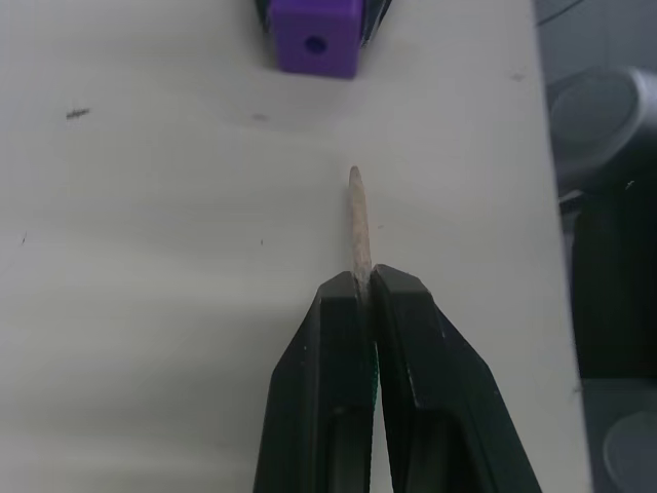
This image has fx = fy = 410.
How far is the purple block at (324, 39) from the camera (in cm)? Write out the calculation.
Real size ≈ 2.7 cm
Opposite edges: (274, 39), (359, 39)
Size in the image = 359 - 274 = 85 px
Distance = focal length · real size / size in the image = 410 · 2.7 / 85 = 13.0 cm
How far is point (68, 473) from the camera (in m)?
0.102
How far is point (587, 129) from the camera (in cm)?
30.3
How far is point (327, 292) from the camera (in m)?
0.080
